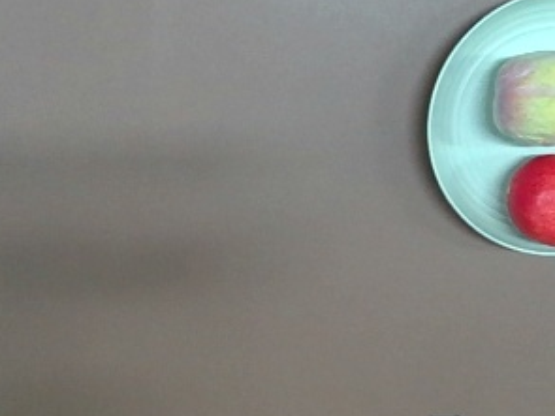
What's the range from the camera to the point at (411,247) in inches? Round it.
Roughly 26 inches.
Which of these two is further from the camera: the yellow-green fruit, the point at (424,202)?
My answer is the point at (424,202).
